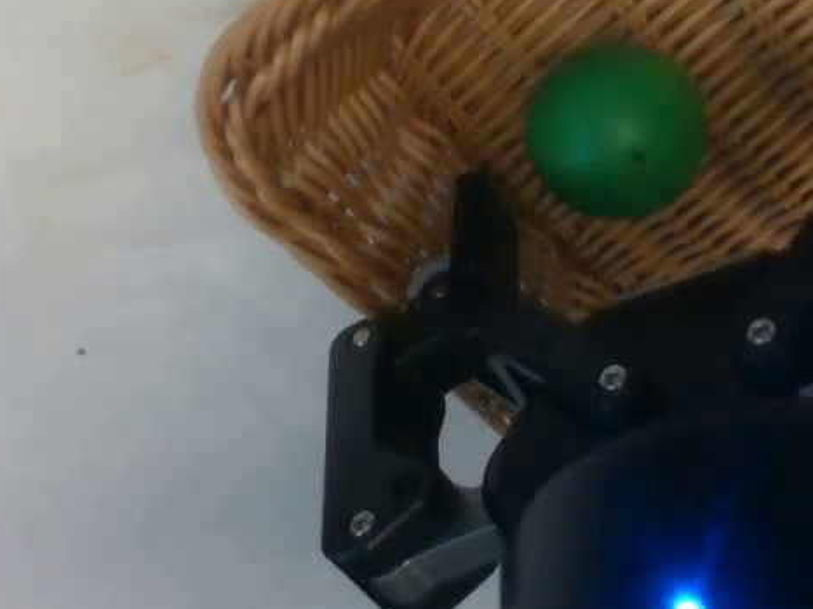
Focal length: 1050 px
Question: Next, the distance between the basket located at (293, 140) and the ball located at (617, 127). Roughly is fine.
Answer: 8cm or so.

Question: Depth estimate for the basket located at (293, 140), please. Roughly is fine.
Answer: The depth is 25cm.

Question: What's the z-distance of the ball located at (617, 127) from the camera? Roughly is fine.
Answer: Looks like 25cm.

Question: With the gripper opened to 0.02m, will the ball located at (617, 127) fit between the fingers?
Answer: nope

